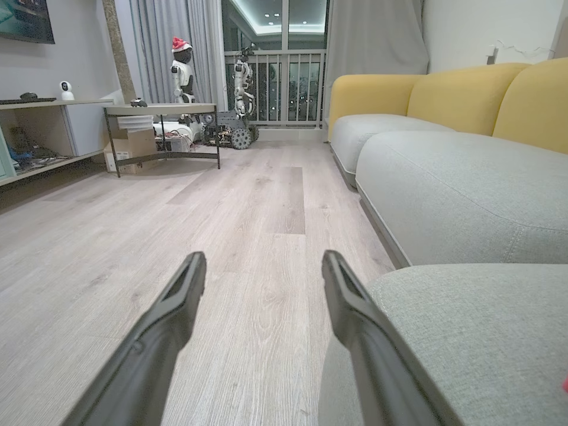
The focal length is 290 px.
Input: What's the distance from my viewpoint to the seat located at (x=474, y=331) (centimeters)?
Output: approx. 23.6 centimeters
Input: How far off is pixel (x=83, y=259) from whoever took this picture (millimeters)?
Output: approx. 974 millimeters
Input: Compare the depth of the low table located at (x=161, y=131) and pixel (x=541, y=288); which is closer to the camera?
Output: pixel (x=541, y=288)
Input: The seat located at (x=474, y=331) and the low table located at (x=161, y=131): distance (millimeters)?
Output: approx. 2603 millimeters
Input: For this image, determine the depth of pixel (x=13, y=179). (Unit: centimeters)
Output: approx. 132.9 centimeters
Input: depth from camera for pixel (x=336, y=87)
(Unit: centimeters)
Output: approx. 260.0 centimeters
